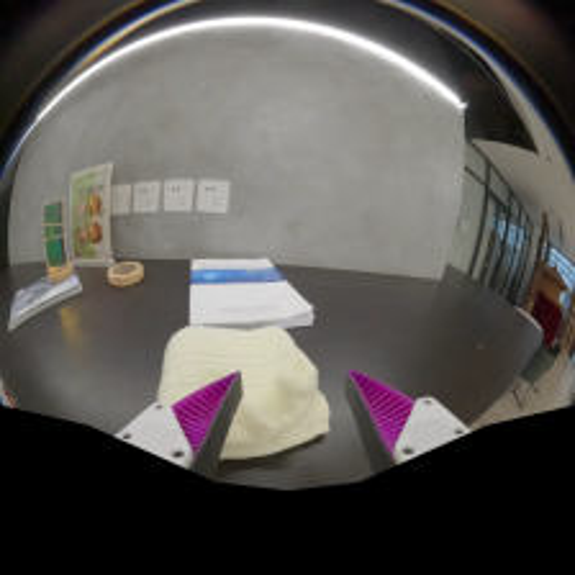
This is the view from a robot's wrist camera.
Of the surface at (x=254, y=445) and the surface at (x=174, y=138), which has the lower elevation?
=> The surface at (x=254, y=445)
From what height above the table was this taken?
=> 0.220 m
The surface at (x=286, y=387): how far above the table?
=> 0.066 m
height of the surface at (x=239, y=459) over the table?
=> 0.000 m
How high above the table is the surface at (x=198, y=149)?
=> 0.326 m
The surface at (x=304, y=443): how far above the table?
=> 0.000 m
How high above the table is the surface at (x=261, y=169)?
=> 0.274 m
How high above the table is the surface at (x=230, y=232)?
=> 0.090 m
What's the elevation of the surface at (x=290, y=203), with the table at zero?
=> 0.187 m
